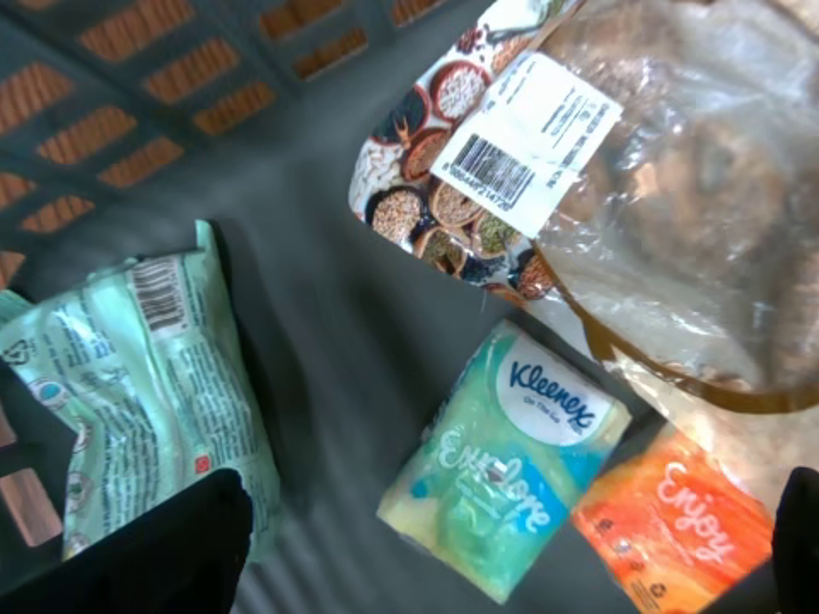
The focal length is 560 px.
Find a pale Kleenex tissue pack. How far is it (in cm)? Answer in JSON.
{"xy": [521, 437], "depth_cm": 17.1}
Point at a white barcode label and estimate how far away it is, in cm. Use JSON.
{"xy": [517, 152], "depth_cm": 17.1}
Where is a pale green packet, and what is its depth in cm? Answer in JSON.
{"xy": [120, 350], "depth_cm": 18.1}
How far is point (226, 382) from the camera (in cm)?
18.2
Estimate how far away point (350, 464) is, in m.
0.203
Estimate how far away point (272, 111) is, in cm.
19.0
